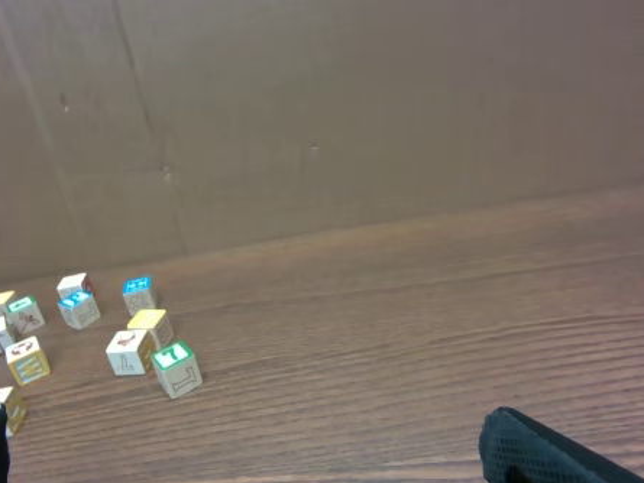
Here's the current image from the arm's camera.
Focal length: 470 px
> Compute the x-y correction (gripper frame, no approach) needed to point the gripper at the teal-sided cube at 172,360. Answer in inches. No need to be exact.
The in-plane displacement from the gripper axis to the teal-sided cube at 172,360 amounts to 3 inches left and 6 inches down.
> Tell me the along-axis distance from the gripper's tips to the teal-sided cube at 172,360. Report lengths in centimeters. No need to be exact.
Approx. 24 centimeters.
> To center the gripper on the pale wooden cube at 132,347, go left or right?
From what I can see, left.
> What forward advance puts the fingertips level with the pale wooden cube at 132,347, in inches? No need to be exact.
11 inches.
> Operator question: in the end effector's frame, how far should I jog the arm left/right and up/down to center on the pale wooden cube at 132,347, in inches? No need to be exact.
The gripper should go 4 inches left and 7 inches down.
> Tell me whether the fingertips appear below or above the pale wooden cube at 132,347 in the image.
The fingertips appear below the pale wooden cube at 132,347 in the image.
